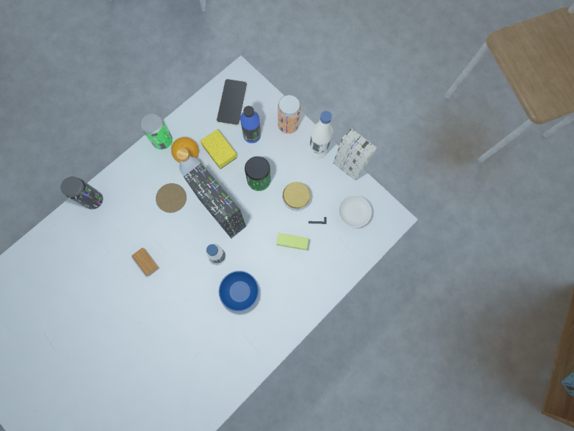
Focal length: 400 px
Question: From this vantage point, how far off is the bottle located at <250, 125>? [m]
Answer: 1.18 meters

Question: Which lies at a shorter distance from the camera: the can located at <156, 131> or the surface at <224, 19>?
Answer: the can located at <156, 131>

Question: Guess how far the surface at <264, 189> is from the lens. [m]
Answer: 1.25 meters

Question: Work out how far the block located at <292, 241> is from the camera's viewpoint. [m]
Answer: 1.19 meters

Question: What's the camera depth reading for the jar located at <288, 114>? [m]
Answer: 1.18 meters

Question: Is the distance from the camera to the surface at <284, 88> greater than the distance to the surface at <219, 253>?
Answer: yes

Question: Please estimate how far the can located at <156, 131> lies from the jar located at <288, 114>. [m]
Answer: 0.39 meters

